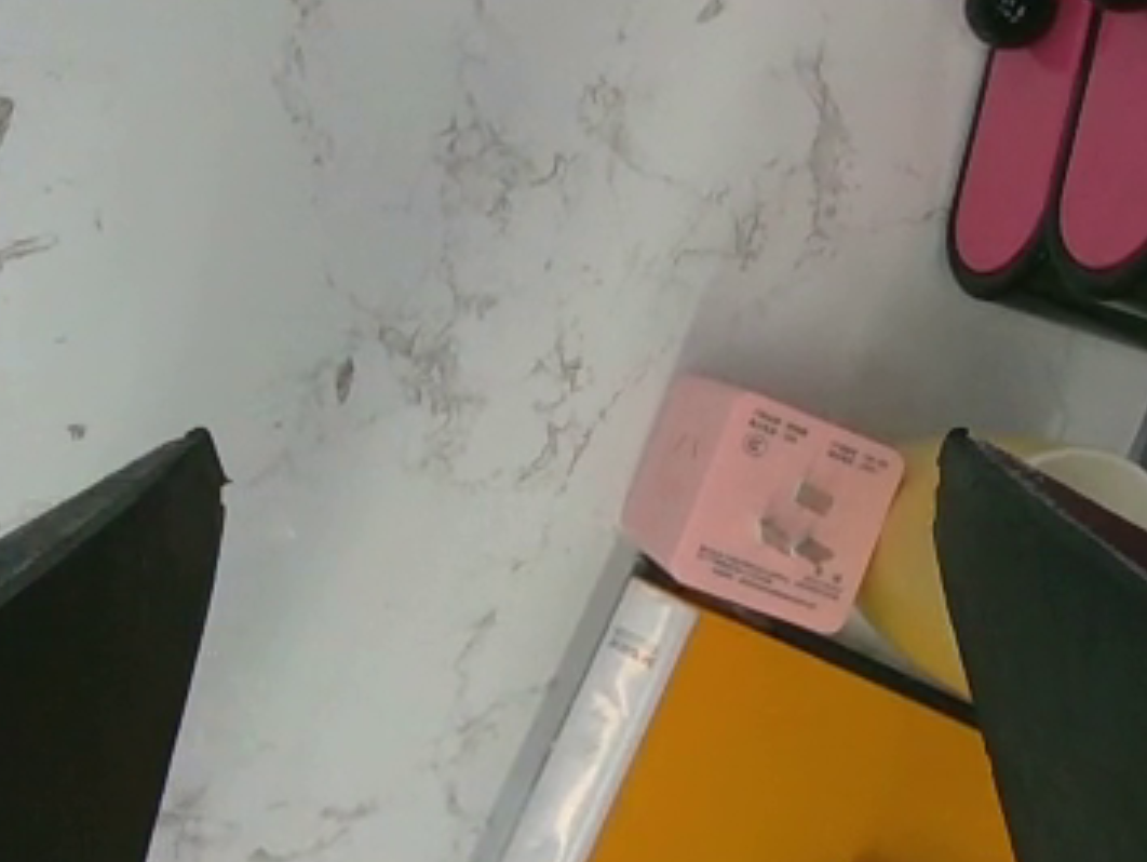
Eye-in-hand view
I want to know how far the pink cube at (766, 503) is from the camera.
37.5 centimeters

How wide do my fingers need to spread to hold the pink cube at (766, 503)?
8.1 centimeters

